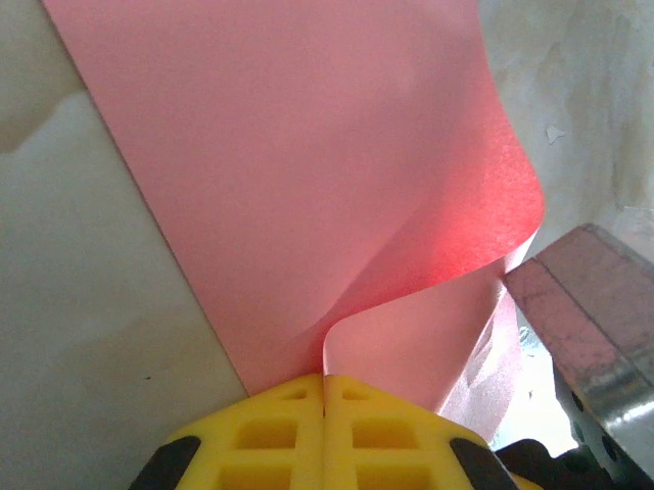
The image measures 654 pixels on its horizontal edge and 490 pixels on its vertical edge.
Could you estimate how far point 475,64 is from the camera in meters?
0.111

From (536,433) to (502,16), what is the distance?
0.599 ft

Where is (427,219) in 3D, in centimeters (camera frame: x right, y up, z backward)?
(2.9, 0.8, -10.7)

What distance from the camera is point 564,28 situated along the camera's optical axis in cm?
13.9

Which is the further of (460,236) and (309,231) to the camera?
(460,236)

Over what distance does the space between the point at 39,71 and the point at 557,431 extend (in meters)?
0.258

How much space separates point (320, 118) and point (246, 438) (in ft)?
0.205

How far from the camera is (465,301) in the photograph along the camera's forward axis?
12.4 cm

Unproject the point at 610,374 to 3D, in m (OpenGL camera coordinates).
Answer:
(0.047, -0.020, -0.065)

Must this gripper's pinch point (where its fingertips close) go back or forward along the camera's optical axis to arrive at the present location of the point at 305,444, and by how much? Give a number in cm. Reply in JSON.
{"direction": "back", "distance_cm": 3.1}

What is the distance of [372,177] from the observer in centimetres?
9.2

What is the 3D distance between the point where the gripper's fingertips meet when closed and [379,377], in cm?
1.8

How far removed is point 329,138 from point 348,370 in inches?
2.14

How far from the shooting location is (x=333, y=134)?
84 millimetres

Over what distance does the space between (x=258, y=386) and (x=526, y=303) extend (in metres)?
0.060

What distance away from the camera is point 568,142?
0.157 m

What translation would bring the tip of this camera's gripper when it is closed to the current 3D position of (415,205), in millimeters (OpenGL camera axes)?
(24, 45, -10)

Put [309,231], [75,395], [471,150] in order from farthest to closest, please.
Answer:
[471,150] > [309,231] > [75,395]

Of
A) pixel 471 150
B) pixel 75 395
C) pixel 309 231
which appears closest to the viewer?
pixel 75 395

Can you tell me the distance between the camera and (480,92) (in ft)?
0.375

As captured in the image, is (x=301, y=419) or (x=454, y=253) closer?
(x=301, y=419)

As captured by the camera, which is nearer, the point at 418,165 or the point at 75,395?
the point at 75,395

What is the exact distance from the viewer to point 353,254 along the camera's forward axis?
93 mm

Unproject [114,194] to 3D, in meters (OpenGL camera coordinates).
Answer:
(-0.031, 0.008, -0.060)

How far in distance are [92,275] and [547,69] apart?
0.150 metres

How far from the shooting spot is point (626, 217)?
0.222 meters

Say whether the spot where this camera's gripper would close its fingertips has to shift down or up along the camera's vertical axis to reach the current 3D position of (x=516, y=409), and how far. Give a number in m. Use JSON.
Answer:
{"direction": "down", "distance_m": 0.035}
